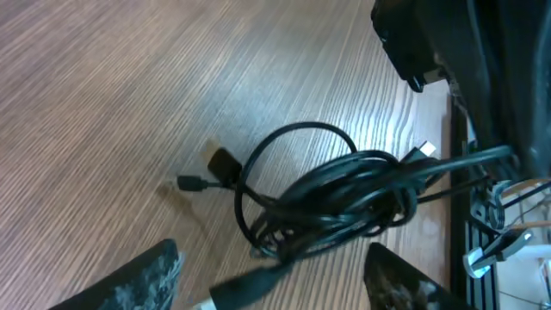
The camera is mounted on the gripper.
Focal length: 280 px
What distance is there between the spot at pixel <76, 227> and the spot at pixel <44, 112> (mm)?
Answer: approximately 89 millimetres
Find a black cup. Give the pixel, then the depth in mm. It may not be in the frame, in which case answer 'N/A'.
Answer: N/A
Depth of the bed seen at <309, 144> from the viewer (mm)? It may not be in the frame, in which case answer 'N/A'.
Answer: N/A
